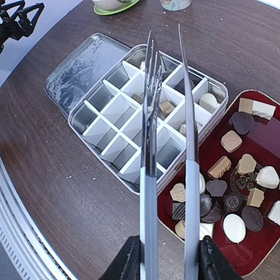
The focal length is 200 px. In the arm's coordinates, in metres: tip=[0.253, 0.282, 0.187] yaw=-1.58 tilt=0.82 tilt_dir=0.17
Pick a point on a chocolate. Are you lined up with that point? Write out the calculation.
Chocolate: at (233, 202)
Where the gripper would land if lowered vertically: (169, 244)
Error right in the image ≈ 0.054 m
Error up in the image ≈ 0.027 m
Image right, in the arm's axes = (cos(yaw), sin(yaw)) = (cos(-1.58), sin(-1.58)) = (-0.009, -1.000)
Image up, in the arm's axes = (-sin(yaw), cos(yaw)) = (1.000, -0.009)
Move = error right · image right + error up · image up = 0.054 · (-0.009, -1.000) + 0.027 · (1.000, -0.009) = (0.027, -0.054) m
Goal = tip + move = (0.253, 0.282) + (0.027, -0.054) = (0.280, 0.228) m
Distance to move = √(0.027² + (-0.054)²) = 0.060 m
Lined up (within 0.02 m)? 0.060 ≥ 0.02, so no
